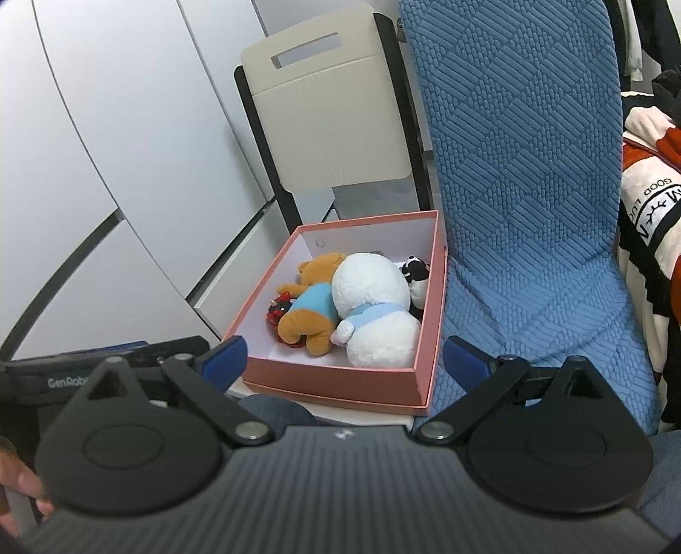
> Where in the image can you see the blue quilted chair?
x=532, y=192
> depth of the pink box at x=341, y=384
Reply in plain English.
The distance from the camera to the pink box at x=341, y=384 comes out to 36.9 centimetres.
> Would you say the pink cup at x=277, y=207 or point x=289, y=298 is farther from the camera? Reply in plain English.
I can't see the pink cup here.
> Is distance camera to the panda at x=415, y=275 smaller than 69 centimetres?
yes
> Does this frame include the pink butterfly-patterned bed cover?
no
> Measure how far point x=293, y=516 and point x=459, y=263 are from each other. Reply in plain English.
The distance separating point x=293, y=516 and point x=459, y=263 is roughly 57.2 centimetres.
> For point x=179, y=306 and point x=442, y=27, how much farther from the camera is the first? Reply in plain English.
Subtracting the depth of point x=442, y=27 from that of point x=179, y=306 gives 18.6 centimetres.
